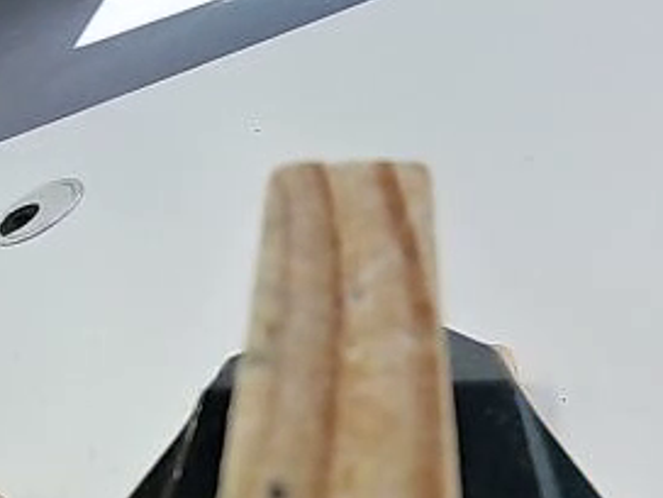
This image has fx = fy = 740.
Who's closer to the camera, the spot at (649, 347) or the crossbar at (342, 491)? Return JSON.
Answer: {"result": "crossbar at (342, 491)"}
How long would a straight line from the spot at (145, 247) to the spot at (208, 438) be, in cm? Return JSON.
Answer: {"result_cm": 30.9}
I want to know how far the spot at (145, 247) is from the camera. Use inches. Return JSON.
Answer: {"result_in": 14.6}
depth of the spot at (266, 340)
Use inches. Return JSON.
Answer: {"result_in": 2.7}
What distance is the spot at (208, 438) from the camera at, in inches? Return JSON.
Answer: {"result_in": 2.9}
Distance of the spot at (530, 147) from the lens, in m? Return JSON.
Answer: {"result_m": 0.312}
